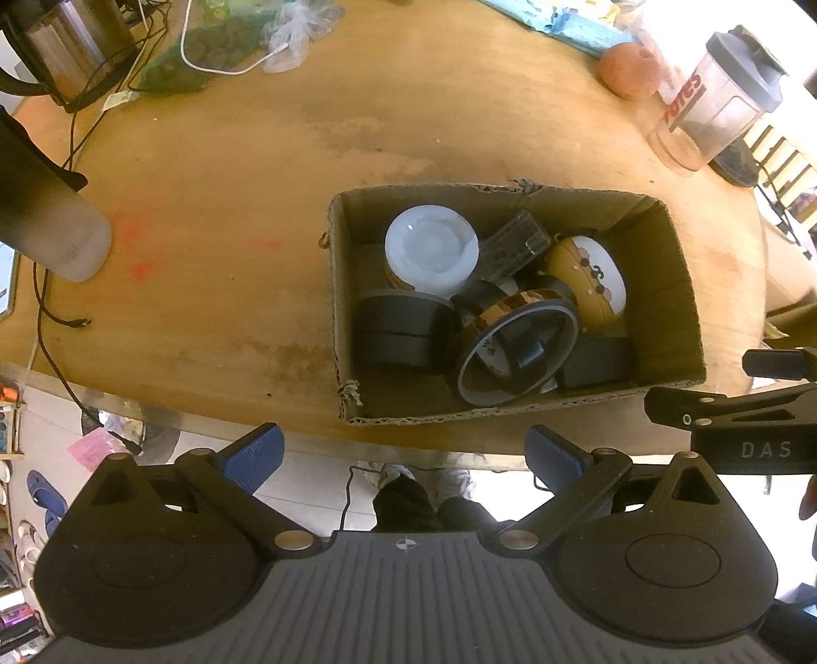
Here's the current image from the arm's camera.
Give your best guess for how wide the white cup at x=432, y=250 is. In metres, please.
Looks like 0.055 metres.

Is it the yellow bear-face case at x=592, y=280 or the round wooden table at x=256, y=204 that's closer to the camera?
The yellow bear-face case is closer to the camera.

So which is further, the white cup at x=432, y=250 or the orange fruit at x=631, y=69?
The orange fruit is further away.

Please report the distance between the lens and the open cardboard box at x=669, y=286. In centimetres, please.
I'd estimate 22.2 centimetres.

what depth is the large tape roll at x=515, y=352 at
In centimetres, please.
The camera is 20.3 centimetres from the large tape roll at x=515, y=352.

